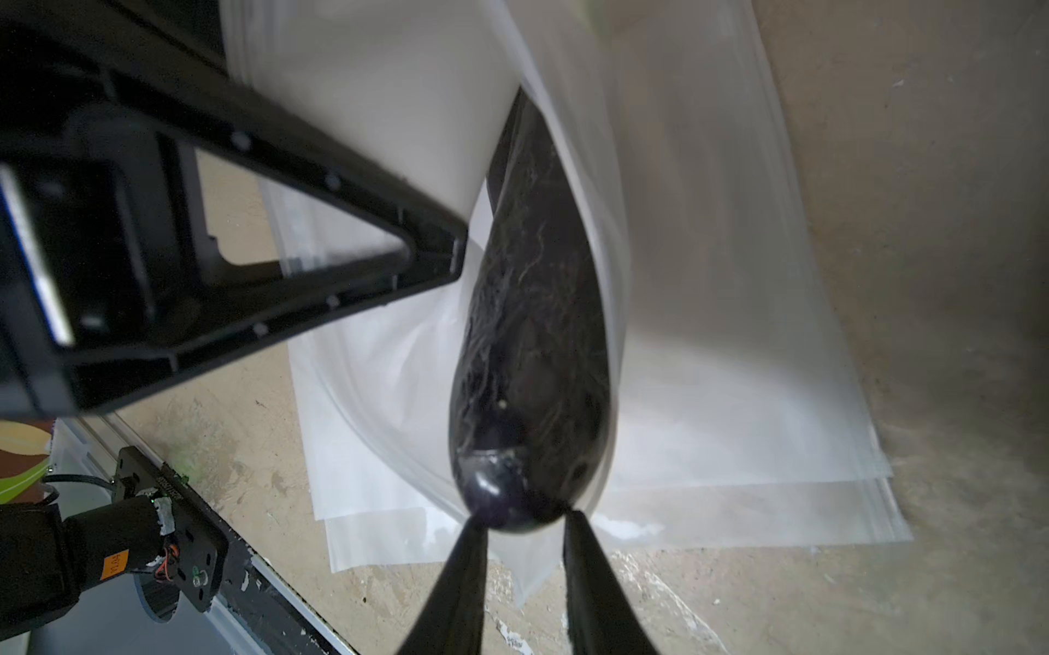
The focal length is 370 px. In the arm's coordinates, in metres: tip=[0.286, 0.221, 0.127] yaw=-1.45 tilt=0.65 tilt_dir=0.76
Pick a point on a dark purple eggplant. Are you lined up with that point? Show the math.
Dark purple eggplant: pixel (530, 387)
Going straight down, the gripper lands at: (611, 435)
Error right in the picture: about 0.010 m (measured parallel to the ground, though from here the point appears left of the landing spot)
Error up in the picture: about 0.037 m
Picture right, in the arm's axes = (cos(yaw), sin(yaw)) = (cos(-1.45), sin(-1.45)) = (0.121, -0.993)
Picture up, in the arm's axes = (-sin(yaw), cos(yaw)) = (0.993, 0.121)
Move = error right * picture right + error up * picture up = 0.010 * (0.121, -0.993) + 0.037 * (0.993, 0.121) = (0.038, -0.005) m
Target = tip + move = (0.286, 0.221) + (0.038, -0.005) = (0.324, 0.216) m
Length of the move = sqrt(0.038^2 + (-0.005)^2) = 0.038 m
Lined up (within 0.02 m)? 0.038 >= 0.02, so no
